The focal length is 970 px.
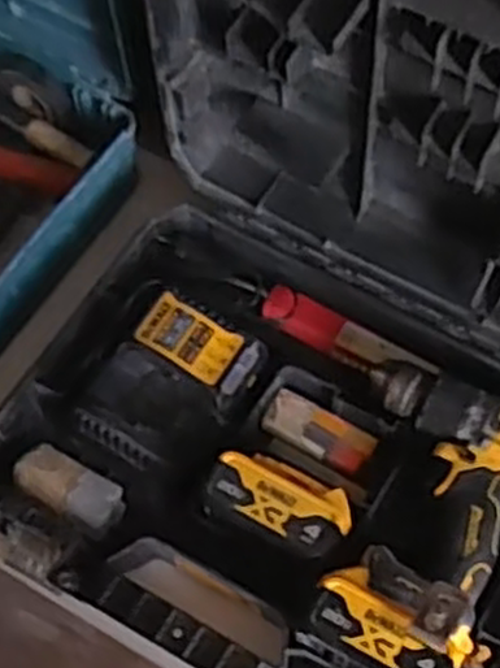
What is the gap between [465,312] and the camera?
787 mm

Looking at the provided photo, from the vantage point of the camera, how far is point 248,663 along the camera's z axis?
2.165ft

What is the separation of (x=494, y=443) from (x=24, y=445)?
1.228ft

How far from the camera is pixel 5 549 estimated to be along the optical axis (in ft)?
2.53

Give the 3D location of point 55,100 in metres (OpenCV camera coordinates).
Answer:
(-0.171, -0.200, 0.926)

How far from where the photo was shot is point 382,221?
83.4cm

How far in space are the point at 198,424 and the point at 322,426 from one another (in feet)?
0.34

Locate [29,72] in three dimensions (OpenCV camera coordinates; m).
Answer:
(-0.194, -0.225, 0.932)

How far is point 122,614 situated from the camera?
68.1 centimetres

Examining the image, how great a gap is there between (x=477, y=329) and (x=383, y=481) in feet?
0.48

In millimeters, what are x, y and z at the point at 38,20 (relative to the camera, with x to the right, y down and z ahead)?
(-181, -264, 916)

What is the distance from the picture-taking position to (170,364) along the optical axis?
787mm

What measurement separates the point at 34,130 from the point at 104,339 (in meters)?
0.24

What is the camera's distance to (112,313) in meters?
0.81

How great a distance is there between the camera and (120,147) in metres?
0.90

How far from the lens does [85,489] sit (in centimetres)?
75.5
